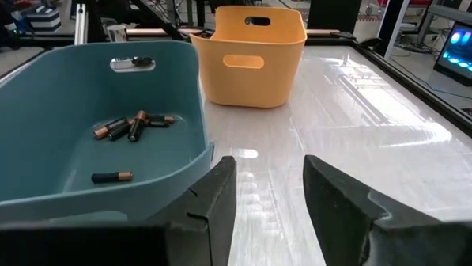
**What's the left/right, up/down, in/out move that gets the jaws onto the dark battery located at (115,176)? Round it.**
Left 17 centimeters; down 10 centimeters; forward 16 centimeters.

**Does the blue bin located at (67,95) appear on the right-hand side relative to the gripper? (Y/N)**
N.

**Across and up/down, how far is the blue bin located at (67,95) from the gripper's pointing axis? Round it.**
Left 25 centimeters; down 2 centimeters.

